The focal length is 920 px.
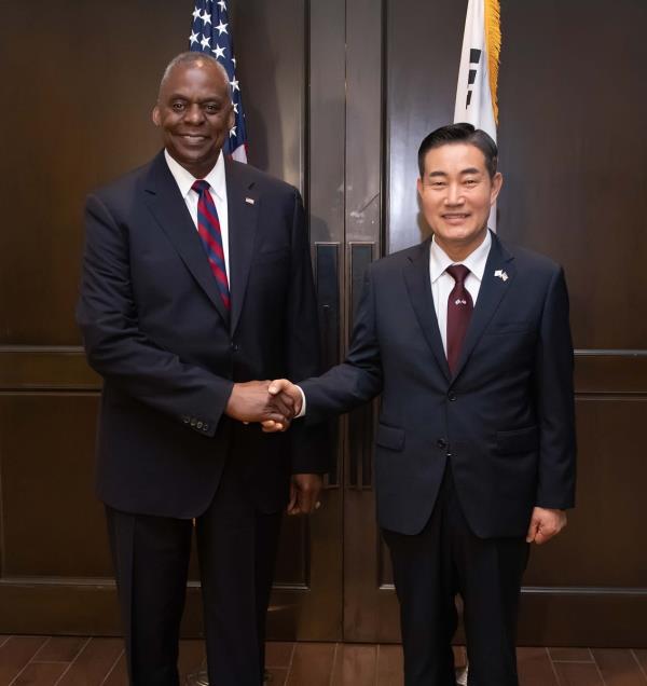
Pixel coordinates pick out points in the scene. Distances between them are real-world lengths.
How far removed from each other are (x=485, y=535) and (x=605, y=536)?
1.16 meters

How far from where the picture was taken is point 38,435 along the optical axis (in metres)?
3.18

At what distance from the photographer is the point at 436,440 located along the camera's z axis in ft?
6.98

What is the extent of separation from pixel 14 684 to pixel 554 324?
2.00m

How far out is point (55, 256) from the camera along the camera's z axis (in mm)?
3107

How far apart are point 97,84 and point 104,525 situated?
1.49 metres

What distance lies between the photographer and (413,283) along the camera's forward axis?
7.29 feet

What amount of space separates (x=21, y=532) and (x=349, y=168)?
170cm

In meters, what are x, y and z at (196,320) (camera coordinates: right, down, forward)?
(-0.30, -0.05, 2.17)

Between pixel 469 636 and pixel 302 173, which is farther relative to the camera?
pixel 302 173

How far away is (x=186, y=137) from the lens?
2205 millimetres

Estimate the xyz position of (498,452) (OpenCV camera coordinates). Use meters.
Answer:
(0.40, 0.25, 2.12)

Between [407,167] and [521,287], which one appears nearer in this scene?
[521,287]

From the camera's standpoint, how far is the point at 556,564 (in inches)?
123

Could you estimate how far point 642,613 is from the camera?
10.2 ft

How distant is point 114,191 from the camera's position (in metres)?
2.23

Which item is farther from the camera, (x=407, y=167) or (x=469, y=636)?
(x=407, y=167)

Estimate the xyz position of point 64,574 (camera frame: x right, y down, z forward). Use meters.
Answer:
(-0.91, 0.81, 3.24)

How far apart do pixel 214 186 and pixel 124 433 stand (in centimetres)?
64

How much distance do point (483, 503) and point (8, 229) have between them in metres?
1.90

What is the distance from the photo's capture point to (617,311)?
3016 millimetres
